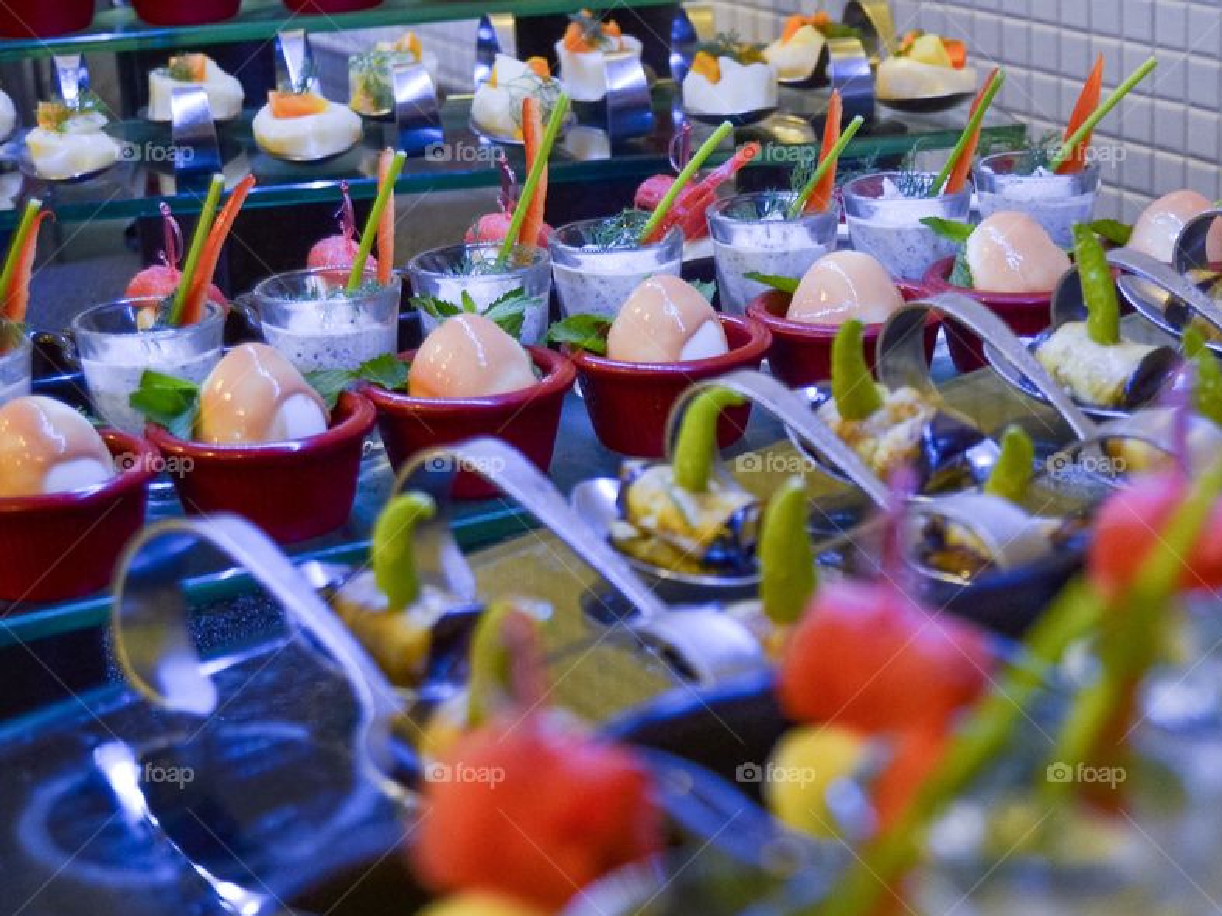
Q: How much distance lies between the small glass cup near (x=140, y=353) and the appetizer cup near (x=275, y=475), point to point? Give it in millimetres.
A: 104
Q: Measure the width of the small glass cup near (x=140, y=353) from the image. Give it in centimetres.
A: 4.9
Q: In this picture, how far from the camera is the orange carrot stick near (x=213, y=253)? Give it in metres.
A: 1.024
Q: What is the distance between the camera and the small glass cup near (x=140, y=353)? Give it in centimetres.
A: 98.9
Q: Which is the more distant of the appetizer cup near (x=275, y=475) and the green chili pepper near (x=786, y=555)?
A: appetizer cup
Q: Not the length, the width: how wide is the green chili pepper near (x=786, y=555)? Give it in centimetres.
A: 1.3
